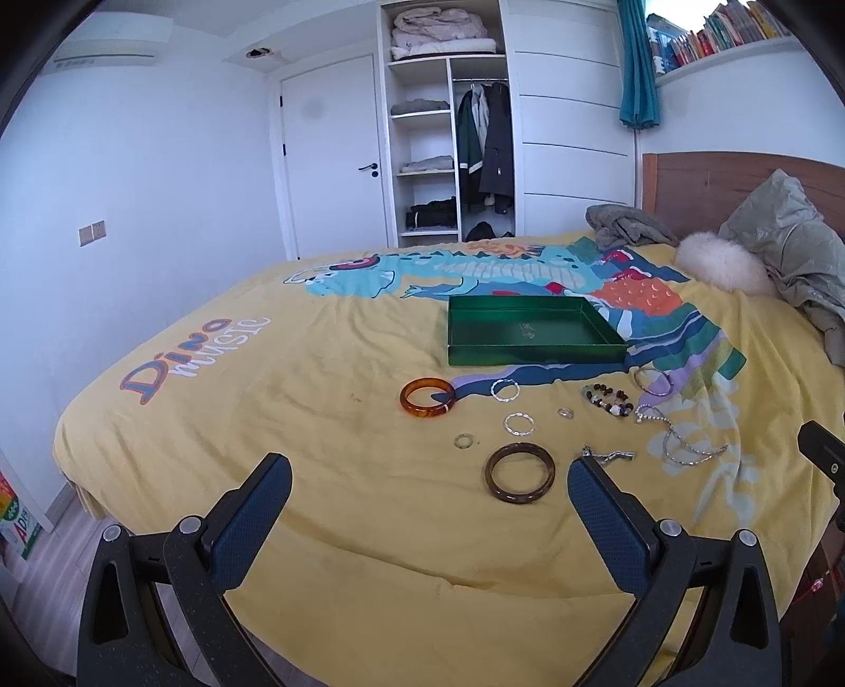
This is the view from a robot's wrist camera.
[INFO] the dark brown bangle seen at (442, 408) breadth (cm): 8
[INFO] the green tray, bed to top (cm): 4
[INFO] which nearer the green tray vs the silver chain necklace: silver chain necklace
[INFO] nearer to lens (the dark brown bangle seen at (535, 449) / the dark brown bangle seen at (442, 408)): dark brown bangle seen at (535, 449)
